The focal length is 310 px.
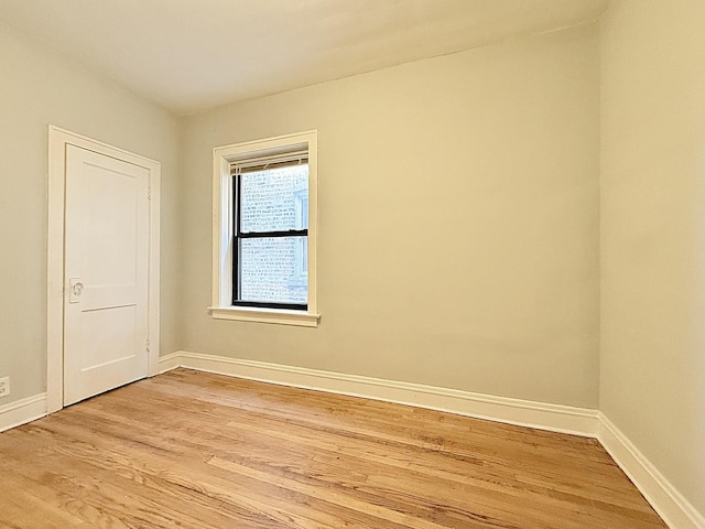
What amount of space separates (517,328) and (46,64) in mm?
3886

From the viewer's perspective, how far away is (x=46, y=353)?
89.4 inches

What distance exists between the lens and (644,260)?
5.16 ft

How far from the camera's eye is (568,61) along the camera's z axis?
2062 mm

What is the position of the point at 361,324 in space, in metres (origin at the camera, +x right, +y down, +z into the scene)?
(0.08, 0.50, 2.62)

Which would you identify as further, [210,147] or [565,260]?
[210,147]

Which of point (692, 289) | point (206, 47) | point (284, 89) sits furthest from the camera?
point (284, 89)

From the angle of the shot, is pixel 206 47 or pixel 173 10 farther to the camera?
pixel 206 47

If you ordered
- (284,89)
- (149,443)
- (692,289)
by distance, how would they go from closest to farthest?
(692,289), (149,443), (284,89)

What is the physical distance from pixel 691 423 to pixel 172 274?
12.7 feet

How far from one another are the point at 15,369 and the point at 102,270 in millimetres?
860

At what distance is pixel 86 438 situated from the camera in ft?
6.42

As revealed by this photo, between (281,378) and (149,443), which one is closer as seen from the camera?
(149,443)

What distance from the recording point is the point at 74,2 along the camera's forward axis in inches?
74.6

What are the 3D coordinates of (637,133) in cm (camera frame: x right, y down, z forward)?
(150, -69, 164)

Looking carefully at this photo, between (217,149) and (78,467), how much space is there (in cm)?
271

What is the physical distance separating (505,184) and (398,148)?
0.85 m

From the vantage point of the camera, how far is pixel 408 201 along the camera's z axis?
8.07 feet

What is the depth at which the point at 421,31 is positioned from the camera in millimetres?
2133

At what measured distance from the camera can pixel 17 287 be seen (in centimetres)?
212

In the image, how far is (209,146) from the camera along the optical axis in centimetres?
321

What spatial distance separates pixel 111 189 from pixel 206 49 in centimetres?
142

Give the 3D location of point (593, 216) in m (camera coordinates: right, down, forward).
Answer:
(1.57, -0.31, 2.02)
